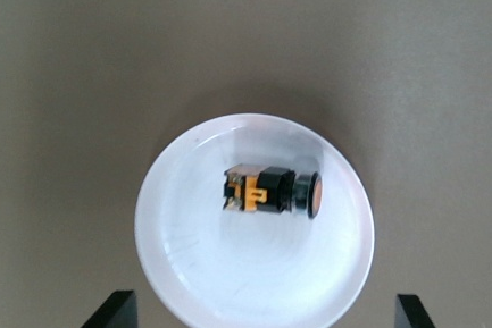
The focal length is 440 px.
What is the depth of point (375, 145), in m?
0.34
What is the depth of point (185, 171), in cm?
34.6
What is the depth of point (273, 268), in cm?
35.2
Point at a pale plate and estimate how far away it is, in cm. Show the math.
Location: (259, 279)
Opposite edges: (135, 230), (373, 230)
Size in pixels = 373 - 135 = 238 px
Physical size ≈ 18.6 cm
Distance from the camera = focal length * physical size / size in pixels = 440 * 18.6 / 238 = 34.4 cm
